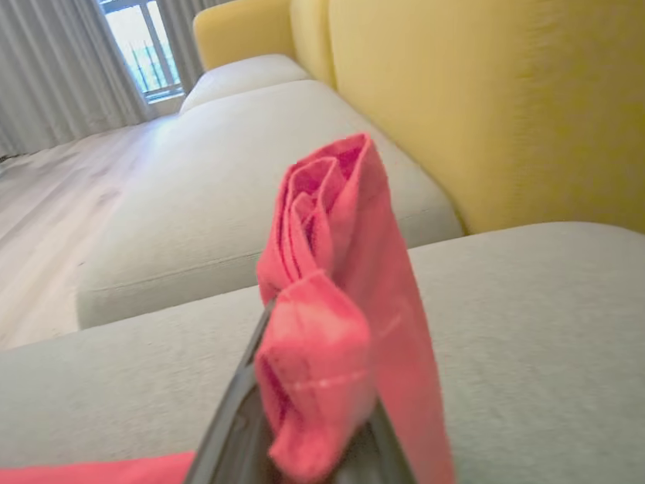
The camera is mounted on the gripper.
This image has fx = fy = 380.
From the viewpoint of this photo, pixel (82, 102) is 3.13 m away.
From where the picture was taken, pixel (218, 277) is about 0.48 m away.
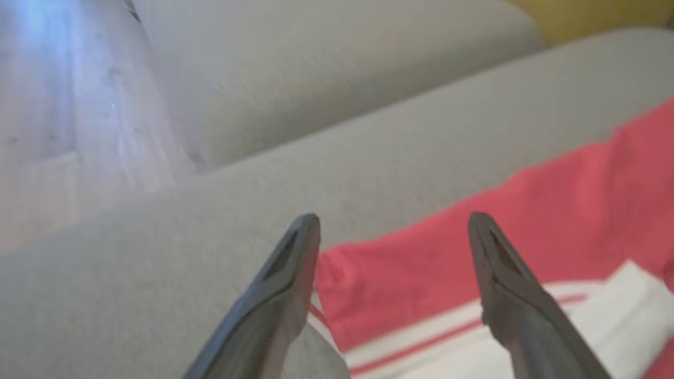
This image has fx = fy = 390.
From the viewpoint of this photo, pixel (409, 202) is 0.26 m away.
From where the picture was taken, pixel (433, 363) is about 0.16 m away.
